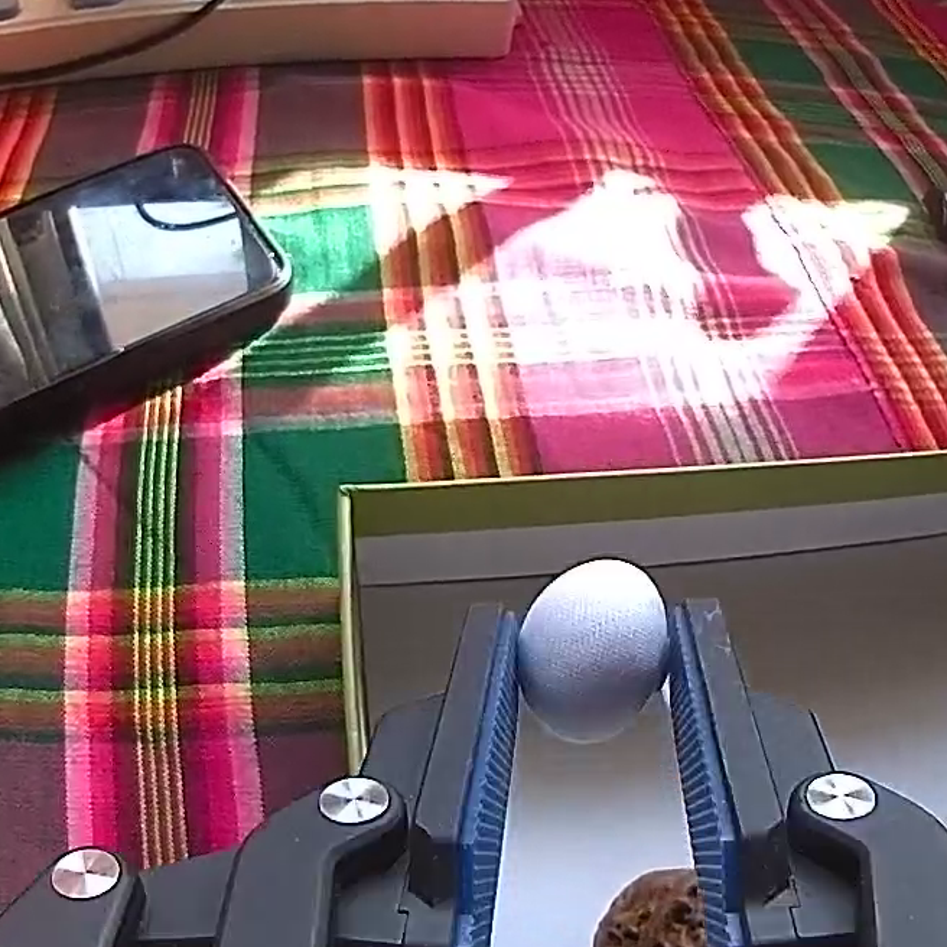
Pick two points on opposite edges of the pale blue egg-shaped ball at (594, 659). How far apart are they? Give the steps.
True span ~ 2.4 cm
Edge pixels: (585, 562), (603, 740)
Span in the image = sqrt((603 - 585)**2 + (740 - 562)**2) = 179 px
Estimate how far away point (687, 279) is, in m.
0.248
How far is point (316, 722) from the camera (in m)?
0.154
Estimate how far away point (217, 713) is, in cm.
15.0
